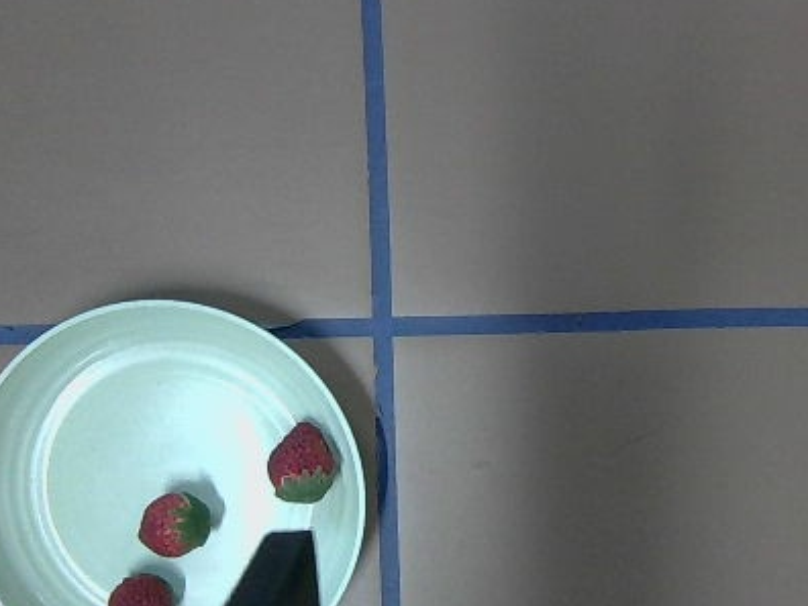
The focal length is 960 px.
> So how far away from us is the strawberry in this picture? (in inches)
17.9
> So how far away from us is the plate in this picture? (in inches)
18.8
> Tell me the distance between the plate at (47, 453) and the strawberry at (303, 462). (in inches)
5.3
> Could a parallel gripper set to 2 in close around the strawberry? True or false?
true
